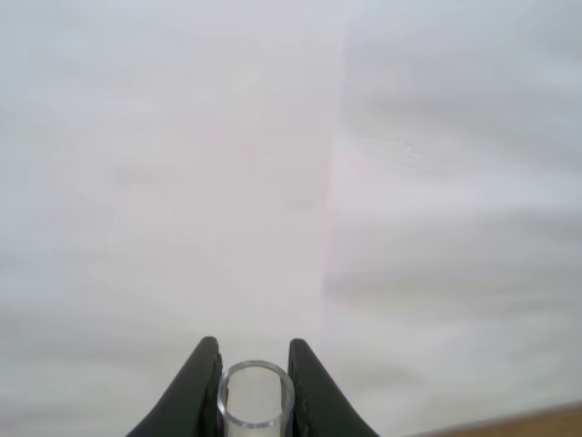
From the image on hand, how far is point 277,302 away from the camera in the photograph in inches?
12.03

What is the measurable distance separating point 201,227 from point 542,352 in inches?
14.72

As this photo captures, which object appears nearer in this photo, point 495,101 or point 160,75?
point 160,75

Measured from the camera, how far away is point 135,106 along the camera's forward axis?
0.771 ft

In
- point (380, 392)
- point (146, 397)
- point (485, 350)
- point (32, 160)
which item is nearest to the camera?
point (32, 160)

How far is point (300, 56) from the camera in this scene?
262 millimetres

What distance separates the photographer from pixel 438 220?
33.4 cm

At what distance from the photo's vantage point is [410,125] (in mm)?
303

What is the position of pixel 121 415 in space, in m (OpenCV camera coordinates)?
(-0.130, 0.152, 0.289)

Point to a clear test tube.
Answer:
[255,401]

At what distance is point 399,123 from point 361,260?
10.9 cm

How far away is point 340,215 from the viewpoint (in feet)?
0.996

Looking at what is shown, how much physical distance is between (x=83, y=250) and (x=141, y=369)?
102mm

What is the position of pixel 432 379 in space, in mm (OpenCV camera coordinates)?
(132, 151, 382)

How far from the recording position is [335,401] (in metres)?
0.067

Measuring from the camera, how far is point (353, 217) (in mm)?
308

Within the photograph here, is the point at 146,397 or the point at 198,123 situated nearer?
the point at 198,123

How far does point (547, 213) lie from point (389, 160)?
0.561 ft
